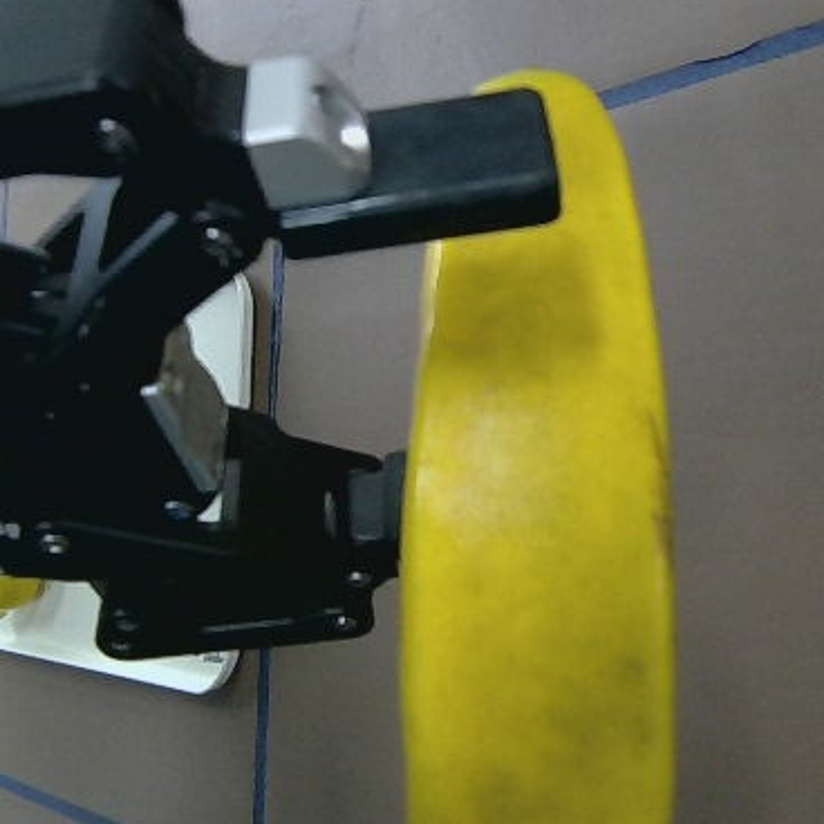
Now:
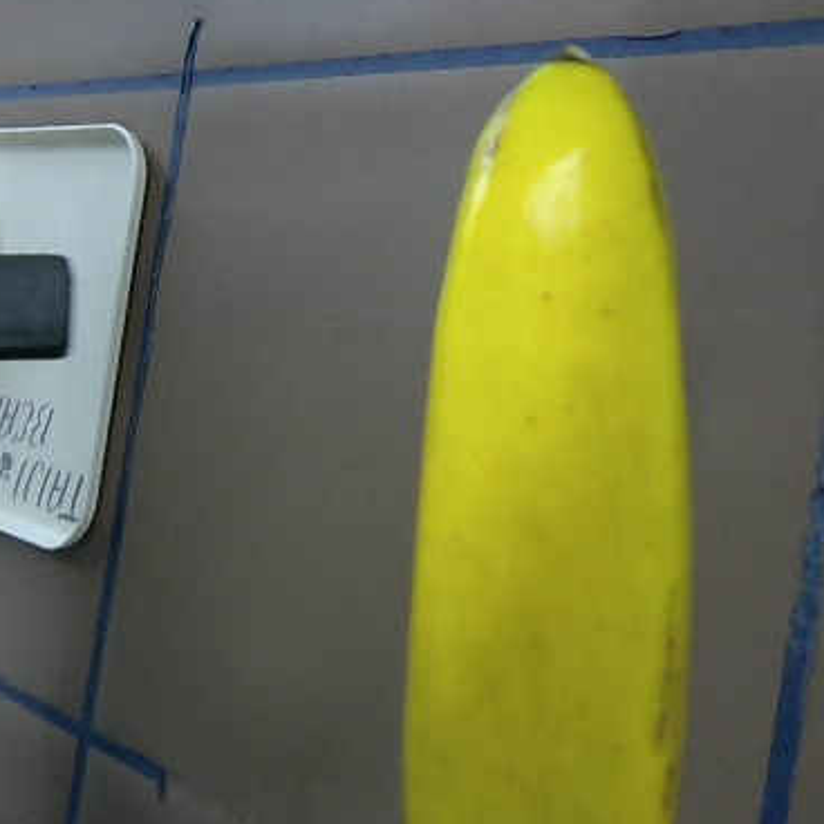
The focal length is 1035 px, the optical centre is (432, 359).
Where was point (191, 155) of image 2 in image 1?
[293, 276]
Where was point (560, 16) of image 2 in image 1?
[633, 59]
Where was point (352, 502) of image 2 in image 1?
hidden
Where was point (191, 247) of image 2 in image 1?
[303, 363]
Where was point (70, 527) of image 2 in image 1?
[218, 667]
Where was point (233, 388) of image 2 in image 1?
hidden
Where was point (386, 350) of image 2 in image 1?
hidden
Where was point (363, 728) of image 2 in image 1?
out of view
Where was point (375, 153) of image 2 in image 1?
hidden
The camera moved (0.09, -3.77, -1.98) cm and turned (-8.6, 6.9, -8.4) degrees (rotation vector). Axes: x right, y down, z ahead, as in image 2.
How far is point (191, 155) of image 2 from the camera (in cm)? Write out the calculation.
Same point in image 1: (293, 276)
Lens distortion: small
With the camera's turn undone = (293, 276) rotated by (8.6, -6.9, 8.4) degrees = (185, 83)
Disparity in y = 83 - 155 = -72 px
Pixels from centre = 83 - 359 = -276 px
Depth = (focal length * move down - pixels from centre * move ahead) / disparity = (1035 * (-3.77) - (-276) * (-1.98)) / (-72) = (-3901.95 - 546.48) / (-72) = -4448.43 / (-72) = 61.8 cm
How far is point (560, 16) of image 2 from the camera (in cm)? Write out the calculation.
Same point in image 1: (633, 59)
Lens distortion: small
With the camera's turn undone = (633, 59) rotated by (8.6, -6.9, 8.4) degrees = (568, -85)
Disparity in y = -85 - 16 = -101 px
Pixels from centre = -85 - 359 = -444 px
Depth = (focal length * move down - pixels from centre * move ahead) / disparity = (1035 * (-3.77) - (-444) * (-1.98)) / (-101) = (-3901.95 - 879.12) / (-101) = -4781.07 / (-101) = 47.3 cm
